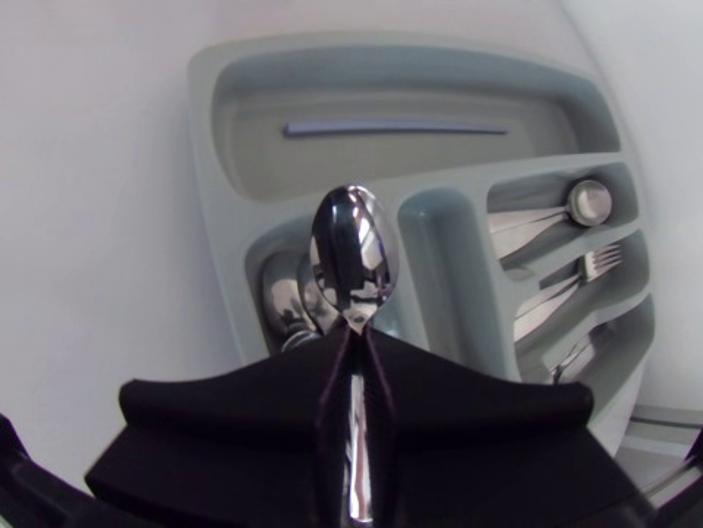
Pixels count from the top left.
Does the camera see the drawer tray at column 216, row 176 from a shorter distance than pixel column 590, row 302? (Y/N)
Y
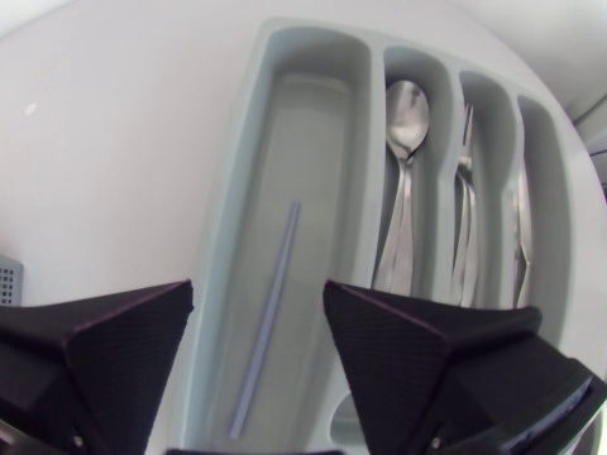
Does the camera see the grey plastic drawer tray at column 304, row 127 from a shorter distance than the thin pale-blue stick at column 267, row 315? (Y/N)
N
